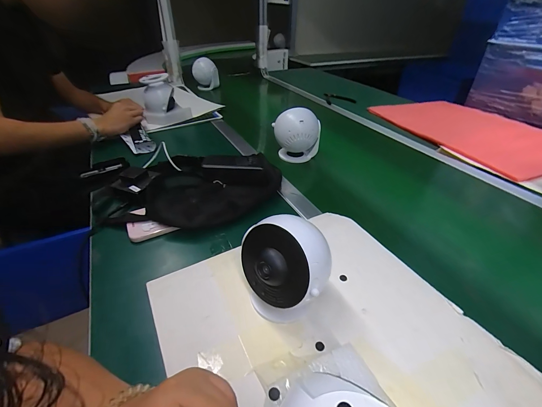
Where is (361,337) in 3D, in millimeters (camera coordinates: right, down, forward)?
(108, 160, 323)

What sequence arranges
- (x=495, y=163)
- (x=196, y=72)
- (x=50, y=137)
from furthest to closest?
(x=196, y=72) → (x=495, y=163) → (x=50, y=137)

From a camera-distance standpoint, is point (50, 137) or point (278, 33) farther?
point (278, 33)

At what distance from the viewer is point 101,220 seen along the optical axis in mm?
472

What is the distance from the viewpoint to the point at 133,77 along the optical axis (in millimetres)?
1302

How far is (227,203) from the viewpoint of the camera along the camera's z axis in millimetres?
483

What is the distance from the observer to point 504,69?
36.15 inches

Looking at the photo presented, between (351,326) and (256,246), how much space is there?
6.15 inches

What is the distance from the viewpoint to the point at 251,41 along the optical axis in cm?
210.5

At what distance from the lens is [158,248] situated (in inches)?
17.54

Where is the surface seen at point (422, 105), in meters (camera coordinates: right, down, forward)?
(0.592, -0.384, 1.054)

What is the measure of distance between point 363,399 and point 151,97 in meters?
0.916

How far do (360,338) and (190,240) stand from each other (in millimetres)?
298

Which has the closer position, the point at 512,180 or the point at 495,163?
the point at 512,180

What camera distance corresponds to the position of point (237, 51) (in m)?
2.280

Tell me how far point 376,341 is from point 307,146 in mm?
466

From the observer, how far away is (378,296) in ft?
1.205

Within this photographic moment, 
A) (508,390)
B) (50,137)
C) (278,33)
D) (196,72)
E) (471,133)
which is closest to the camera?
(508,390)

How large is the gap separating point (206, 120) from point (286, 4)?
1649 mm

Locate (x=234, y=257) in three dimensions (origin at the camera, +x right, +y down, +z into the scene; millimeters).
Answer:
(-58, 85, 421)

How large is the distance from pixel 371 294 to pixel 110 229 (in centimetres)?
42.7

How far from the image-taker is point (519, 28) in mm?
855

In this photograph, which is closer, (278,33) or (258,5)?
(258,5)
